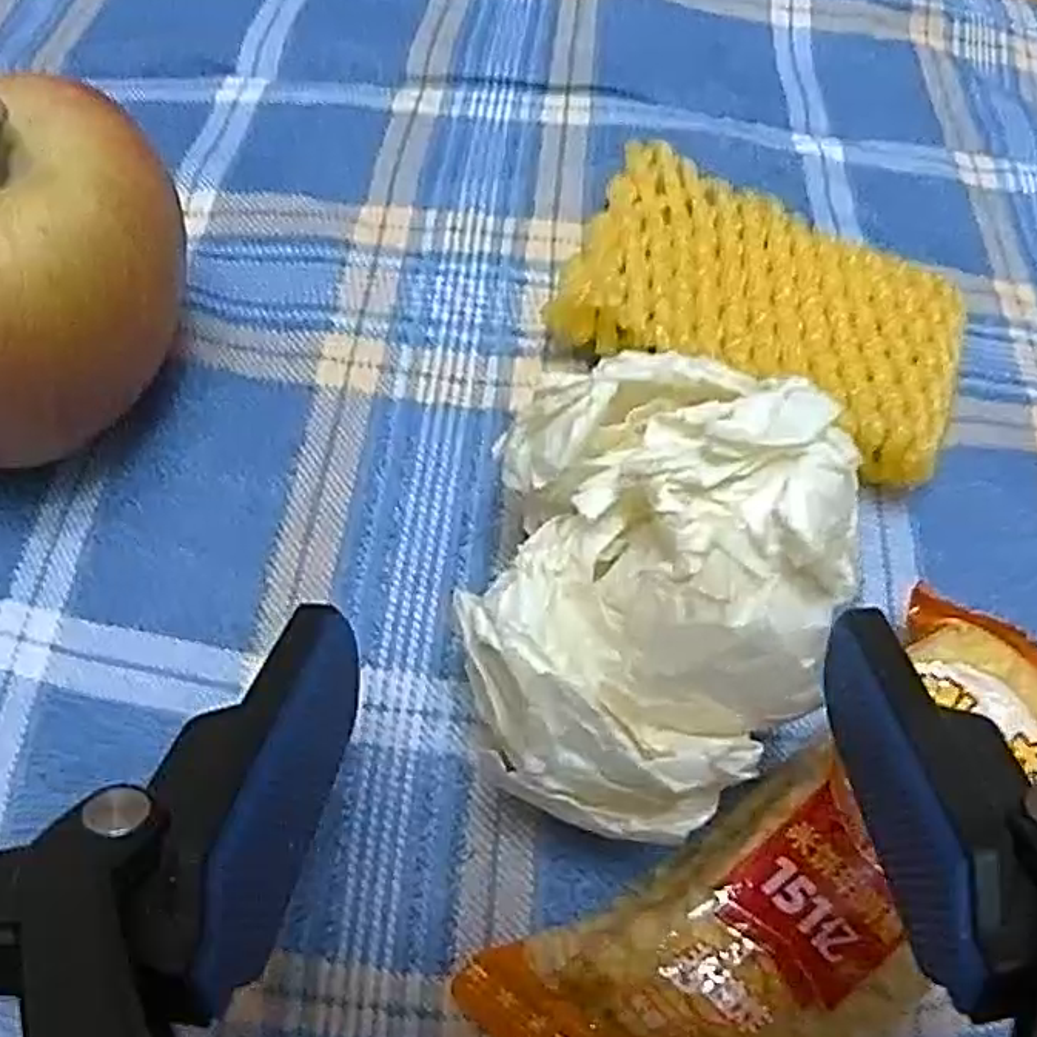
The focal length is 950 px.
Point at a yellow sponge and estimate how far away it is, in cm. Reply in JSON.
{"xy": [686, 261], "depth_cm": 18.5}
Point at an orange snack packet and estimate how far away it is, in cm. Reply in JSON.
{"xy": [746, 977], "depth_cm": 10.4}
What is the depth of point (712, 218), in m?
0.195
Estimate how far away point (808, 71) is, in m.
0.260
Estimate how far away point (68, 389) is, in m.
0.133
